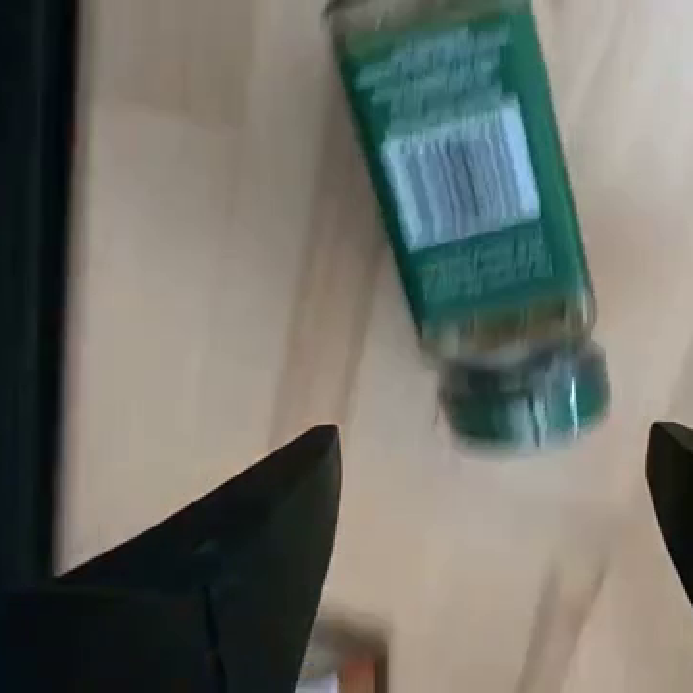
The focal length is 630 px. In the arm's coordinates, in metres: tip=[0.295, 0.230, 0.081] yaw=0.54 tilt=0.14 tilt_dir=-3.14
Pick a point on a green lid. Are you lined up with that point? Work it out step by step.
Green lid: at (528, 403)
Where the gripper would land: (502, 379)
Error right in the image ~ 0.006 m
Error up in the image ~ -0.005 m
Image right, in the arm's axes = (cos(yaw), sin(yaw)) = (cos(0.54), sin(0.54)) = (0.858, 0.514)
Image up, in the arm's axes = (-sin(yaw), cos(yaw)) = (-0.514, 0.858)
Move = error right * image right + error up * image up = 0.006 * (0.858, 0.514) + (-0.005) * (-0.514, 0.858) = (0.008, -0.001) m
New position = tip + move = (0.295, 0.230) + (0.008, -0.001) = (0.303, 0.229) m
Distance to move = sqrt(0.008**2 + (-0.001)**2) = 0.008 m
Lined up (within 0.02 m)? 0.008 < 0.02, so yes
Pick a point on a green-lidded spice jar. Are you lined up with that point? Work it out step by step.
Green-lidded spice jar: at (439, 56)
Where the gripper would land: (502, 379)
Error right in the image ~ -0.014 m
Error up in the image ~ 0.069 m
Image right, in the arm's axes = (cos(yaw), sin(yaw)) = (cos(0.54), sin(0.54)) = (0.858, 0.514)
Image up, in the arm's axes = (-sin(yaw), cos(yaw)) = (-0.514, 0.858)
Move = error right * image right + error up * image up = -0.014 * (0.858, 0.514) + 0.069 * (-0.514, 0.858) = (-0.047, 0.052) m
New position = tip + move = (0.295, 0.230) + (-0.047, 0.052) = (0.248, 0.282) m
Distance to move = sqrt((-0.047)**2 + 0.052**2) = 0.070 m
Lined up (within 0.02 m)? 0.070 >= 0.02, so no
